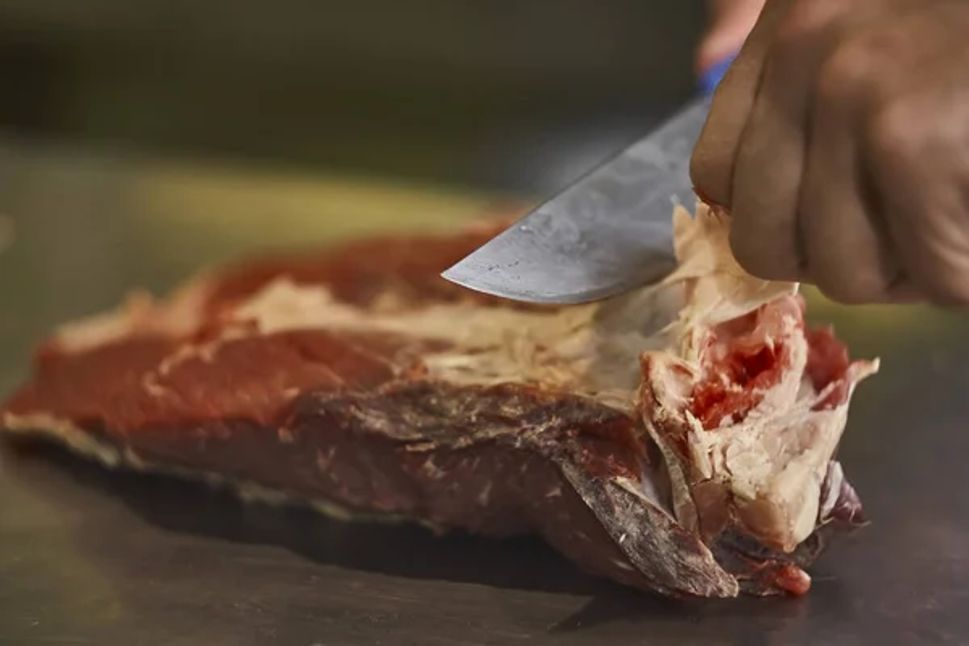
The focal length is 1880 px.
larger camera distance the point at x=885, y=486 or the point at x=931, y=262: the point at x=885, y=486
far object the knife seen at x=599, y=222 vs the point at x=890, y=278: the knife seen at x=599, y=222
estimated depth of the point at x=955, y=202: 509 mm
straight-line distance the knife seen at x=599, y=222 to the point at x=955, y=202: 199 mm
